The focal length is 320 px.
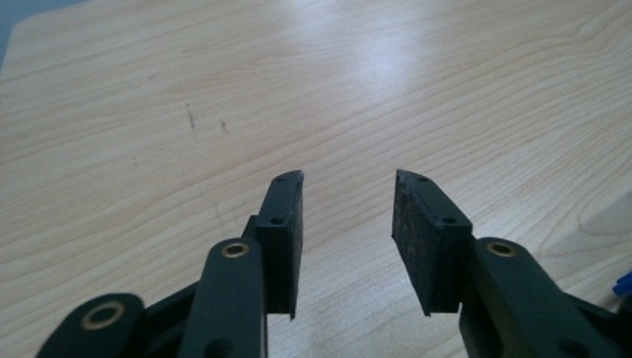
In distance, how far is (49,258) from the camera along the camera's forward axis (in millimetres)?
177

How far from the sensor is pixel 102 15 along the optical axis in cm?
35.5

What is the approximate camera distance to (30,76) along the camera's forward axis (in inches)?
11.45

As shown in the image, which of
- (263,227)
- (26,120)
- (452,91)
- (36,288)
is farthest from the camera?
(26,120)

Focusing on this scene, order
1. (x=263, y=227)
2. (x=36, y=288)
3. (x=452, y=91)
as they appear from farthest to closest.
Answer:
(x=452, y=91)
(x=36, y=288)
(x=263, y=227)

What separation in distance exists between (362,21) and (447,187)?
0.20m

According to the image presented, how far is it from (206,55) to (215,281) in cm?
27.3

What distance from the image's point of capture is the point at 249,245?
2.89 inches

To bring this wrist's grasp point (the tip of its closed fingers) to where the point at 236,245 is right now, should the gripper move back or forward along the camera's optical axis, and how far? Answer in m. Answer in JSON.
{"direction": "back", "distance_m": 0.040}

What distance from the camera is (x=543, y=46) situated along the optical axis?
256 millimetres

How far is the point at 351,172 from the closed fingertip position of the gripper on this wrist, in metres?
0.09

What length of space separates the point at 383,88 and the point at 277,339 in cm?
18.2

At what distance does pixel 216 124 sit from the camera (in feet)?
0.76

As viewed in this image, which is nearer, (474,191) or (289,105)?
(474,191)

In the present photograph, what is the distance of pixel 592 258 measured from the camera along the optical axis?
0.501 feet

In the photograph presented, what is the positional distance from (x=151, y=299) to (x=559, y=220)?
211 millimetres

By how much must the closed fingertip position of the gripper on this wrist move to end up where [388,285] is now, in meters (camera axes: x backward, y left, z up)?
(-0.040, -0.025, -0.043)

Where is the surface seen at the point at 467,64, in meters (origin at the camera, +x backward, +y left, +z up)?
(-0.251, -0.117, 0.089)

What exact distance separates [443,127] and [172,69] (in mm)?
228

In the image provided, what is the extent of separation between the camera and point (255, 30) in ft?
1.01

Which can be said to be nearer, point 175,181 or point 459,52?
point 175,181

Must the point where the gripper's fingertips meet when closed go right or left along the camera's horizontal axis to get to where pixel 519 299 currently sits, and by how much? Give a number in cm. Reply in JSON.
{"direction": "right", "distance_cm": 2.6}

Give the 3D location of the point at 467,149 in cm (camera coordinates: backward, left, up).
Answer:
(-19.9, -9.3, 1.8)

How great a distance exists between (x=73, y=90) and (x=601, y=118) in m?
0.40

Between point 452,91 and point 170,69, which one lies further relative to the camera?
point 170,69

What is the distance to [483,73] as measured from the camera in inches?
9.54

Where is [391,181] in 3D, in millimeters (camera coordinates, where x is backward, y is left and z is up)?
(-190, -44, -1)
